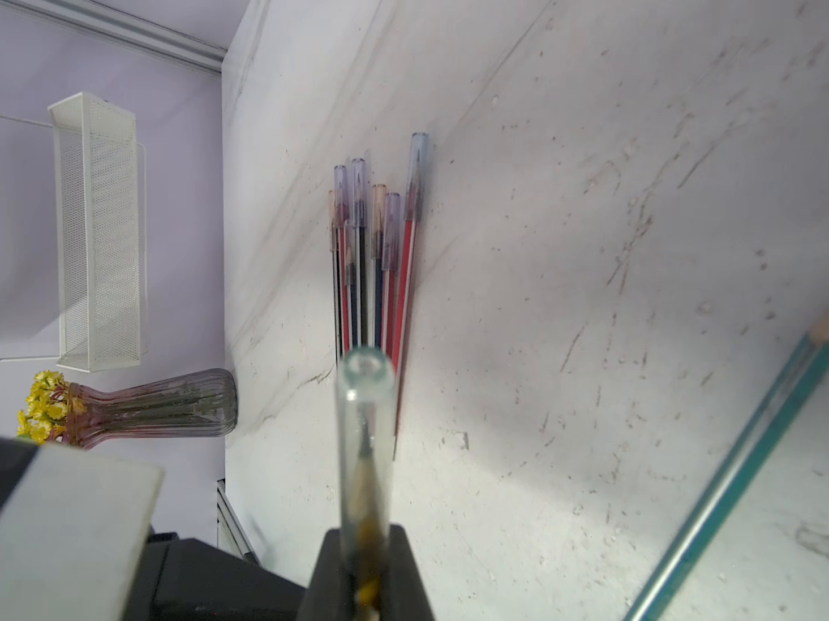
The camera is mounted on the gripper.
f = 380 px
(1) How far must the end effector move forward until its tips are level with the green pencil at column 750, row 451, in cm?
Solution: 2.3 centimeters
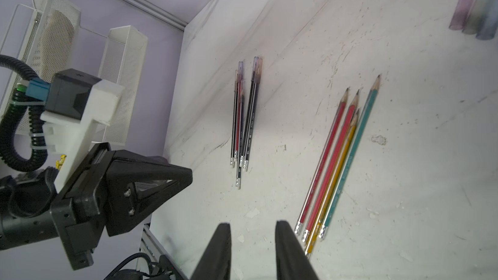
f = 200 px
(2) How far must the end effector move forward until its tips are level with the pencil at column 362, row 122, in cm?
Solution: 14.0 centimeters
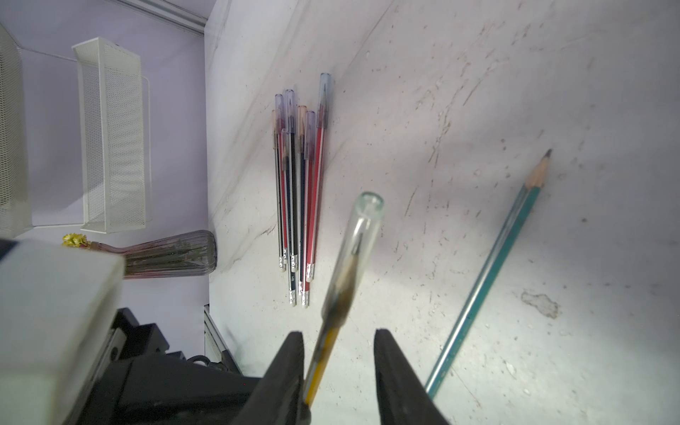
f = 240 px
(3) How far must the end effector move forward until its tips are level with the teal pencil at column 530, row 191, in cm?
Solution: 4.3 centimeters
